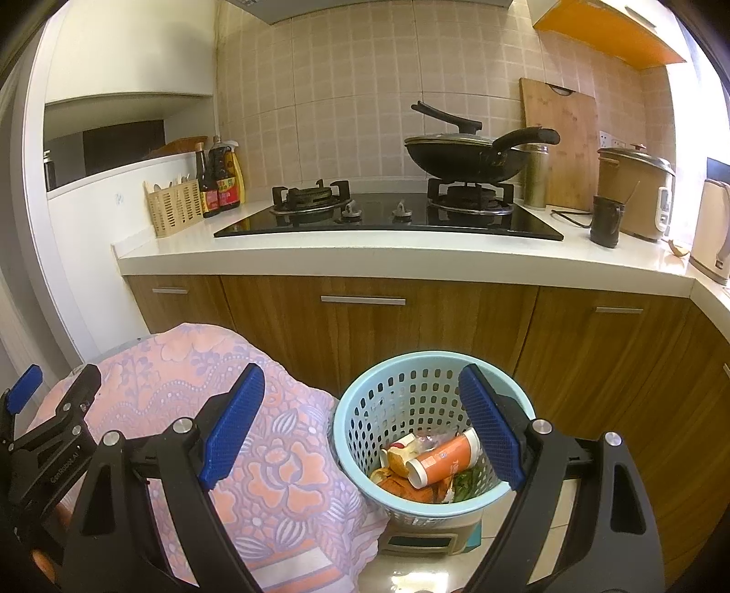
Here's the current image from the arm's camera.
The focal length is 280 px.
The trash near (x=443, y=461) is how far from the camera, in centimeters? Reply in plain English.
The trash near (x=443, y=461) is at a depth of 37.2 centimetres.
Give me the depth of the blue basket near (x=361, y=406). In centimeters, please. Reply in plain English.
Seen from the camera, the blue basket near (x=361, y=406) lies at a depth of 39.8 centimetres.
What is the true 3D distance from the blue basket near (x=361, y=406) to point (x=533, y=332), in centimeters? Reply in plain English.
The segment joining the blue basket near (x=361, y=406) and point (x=533, y=332) has a length of 33.0 centimetres.
